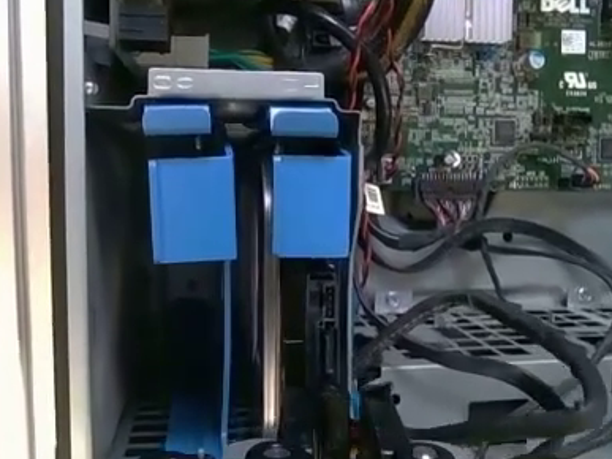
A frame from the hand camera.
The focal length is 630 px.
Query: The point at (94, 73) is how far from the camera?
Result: ~14.9 cm
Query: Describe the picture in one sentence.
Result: The picture shows the inside of a Dell computer, with blue drive holders in a metal bay on the left and a green circuit board and black cables on the right.
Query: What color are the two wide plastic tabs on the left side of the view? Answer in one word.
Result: Blue
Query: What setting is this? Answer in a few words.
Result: Inside an open computer case
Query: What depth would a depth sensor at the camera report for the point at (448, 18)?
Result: ~29.2 cm
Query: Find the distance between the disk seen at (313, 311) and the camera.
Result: ~16.7 cm
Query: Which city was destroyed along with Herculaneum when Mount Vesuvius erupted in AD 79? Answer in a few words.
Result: The Roman city of Pompeii
